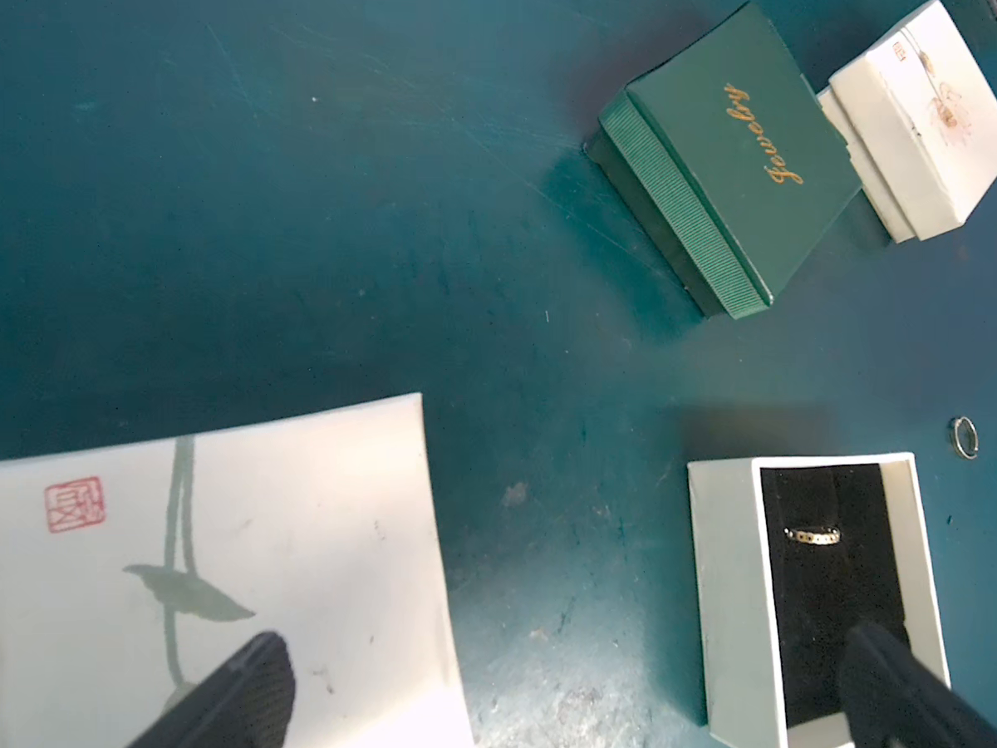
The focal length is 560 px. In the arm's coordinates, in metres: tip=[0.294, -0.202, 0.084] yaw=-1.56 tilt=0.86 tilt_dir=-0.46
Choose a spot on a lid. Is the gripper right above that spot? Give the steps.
Lid: at (261, 517)
Where the gripper would land: (450, 568)
Offset right in the image ~ -0.049 m
Offset up in the image ~ 0.016 m
Image right, in the arm's axes = (cos(yaw), sin(yaw)) = (cos(-1.56), sin(-1.56)) = (0.011, -1.000)
Image up, in the arm's axes = (-sin(yaw), cos(yaw)) = (1.000, 0.011)
Move = offset right * image right + offset up * image up = -0.049 * (0.011, -1.000) + 0.016 * (1.000, 0.011) = (0.015, 0.049) m
New position = tip + move = (0.294, -0.202) + (0.015, 0.049) = (0.309, -0.153) m
Length of the move = sqrt(0.015**2 + 0.049**2) = 0.051 m
Lined up (within 0.02 m)? 0.051 >= 0.02, so no
